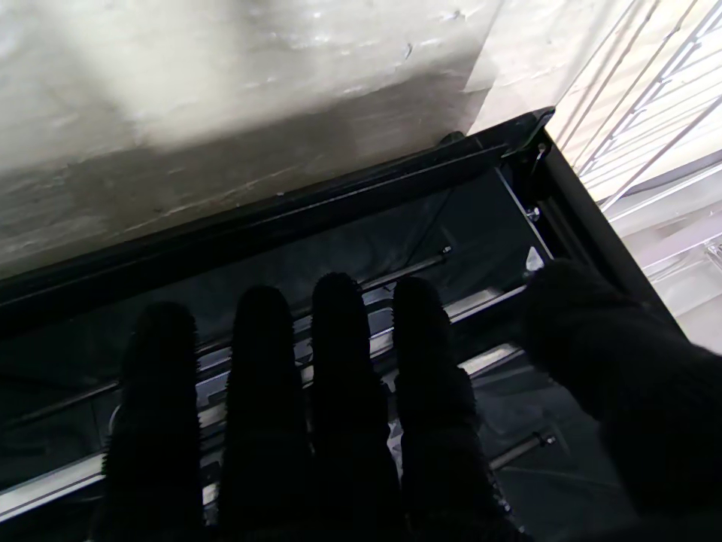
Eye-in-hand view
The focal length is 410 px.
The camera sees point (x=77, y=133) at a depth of 119 mm.
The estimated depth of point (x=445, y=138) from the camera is 203 mm.
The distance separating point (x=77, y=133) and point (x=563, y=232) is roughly 165 mm.
